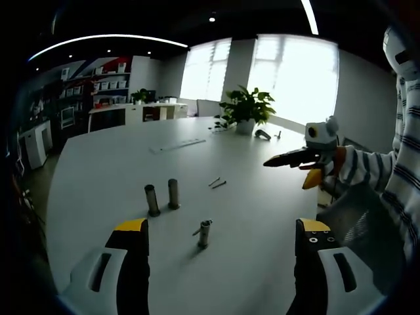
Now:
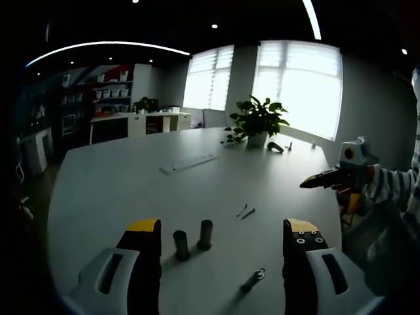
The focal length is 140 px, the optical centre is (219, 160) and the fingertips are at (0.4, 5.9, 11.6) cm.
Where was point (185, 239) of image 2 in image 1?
[153, 193]
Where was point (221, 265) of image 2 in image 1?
[185, 222]
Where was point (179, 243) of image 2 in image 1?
[148, 194]
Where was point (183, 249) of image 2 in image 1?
[153, 203]
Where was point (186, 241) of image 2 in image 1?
[154, 194]
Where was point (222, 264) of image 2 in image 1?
[186, 221]
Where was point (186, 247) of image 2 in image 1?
[155, 202]
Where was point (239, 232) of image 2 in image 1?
[208, 198]
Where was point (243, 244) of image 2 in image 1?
[209, 208]
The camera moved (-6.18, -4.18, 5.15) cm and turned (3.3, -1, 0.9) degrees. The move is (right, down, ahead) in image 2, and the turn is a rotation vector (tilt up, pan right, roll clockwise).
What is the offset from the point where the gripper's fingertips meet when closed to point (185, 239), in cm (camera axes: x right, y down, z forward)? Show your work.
Same point in image 1: (153, 193)
Lens distortion: too large to triangulate
Depth by eye ≈ 16.8 cm
Right of the camera ≈ -4.8 cm
Down from the camera ≈ 11.2 cm
From the fingertips = (right, down, depth) - fingertips = (-4.8, 11.2, 16.8) - (0.4, 5.9, 11.6) = (-5.2, 5.3, 5.2) cm
If I closed now, would that point be between the fingertips? no
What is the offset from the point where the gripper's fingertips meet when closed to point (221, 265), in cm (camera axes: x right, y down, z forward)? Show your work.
Same point in image 1: (185, 222)
Lens distortion: too large to triangulate
Depth by eye ≈ 18.6 cm
Right of the camera ≈ 0.3 cm
Down from the camera ≈ 17.8 cm
From the fingertips = (right, down, depth) - fingertips = (0.3, 17.8, 18.6) - (0.4, 5.9, 11.6) = (-0.1, 11.9, 7.0) cm
If I closed now, would that point be between the fingertips? no
